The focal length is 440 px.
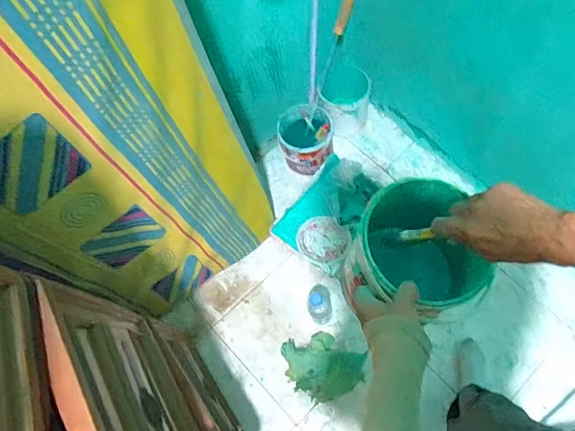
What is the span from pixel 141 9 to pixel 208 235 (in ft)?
2.162

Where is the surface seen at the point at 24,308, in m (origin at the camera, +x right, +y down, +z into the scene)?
(-0.295, 0.108, 0.536)

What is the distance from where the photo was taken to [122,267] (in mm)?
1214

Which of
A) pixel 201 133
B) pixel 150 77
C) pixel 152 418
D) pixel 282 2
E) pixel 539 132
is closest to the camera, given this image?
pixel 152 418

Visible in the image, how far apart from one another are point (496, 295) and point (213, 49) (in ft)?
3.743

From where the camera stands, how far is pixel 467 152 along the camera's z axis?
1479 millimetres

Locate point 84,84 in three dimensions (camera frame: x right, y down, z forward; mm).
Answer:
(-328, -214, 785)

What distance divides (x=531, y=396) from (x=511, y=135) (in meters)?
0.807

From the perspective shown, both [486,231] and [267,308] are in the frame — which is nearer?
[486,231]

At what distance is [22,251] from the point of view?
97.4cm

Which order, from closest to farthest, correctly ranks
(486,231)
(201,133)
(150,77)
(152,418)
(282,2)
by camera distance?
(486,231)
(152,418)
(150,77)
(201,133)
(282,2)

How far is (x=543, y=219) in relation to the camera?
40.3cm

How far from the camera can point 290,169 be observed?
1644mm

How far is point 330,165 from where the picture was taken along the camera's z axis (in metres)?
1.506

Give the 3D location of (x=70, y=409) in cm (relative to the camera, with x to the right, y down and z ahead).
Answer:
(-24.6, 22.5, 52.8)

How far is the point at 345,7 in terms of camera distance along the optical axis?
1.399m

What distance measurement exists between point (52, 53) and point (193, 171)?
411 mm

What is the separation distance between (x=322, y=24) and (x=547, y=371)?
1.307 metres

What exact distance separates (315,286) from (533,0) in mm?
985

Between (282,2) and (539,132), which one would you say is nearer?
(539,132)

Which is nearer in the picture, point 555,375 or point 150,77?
point 150,77

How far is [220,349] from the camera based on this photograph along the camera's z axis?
143.2 centimetres

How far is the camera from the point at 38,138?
0.805 metres
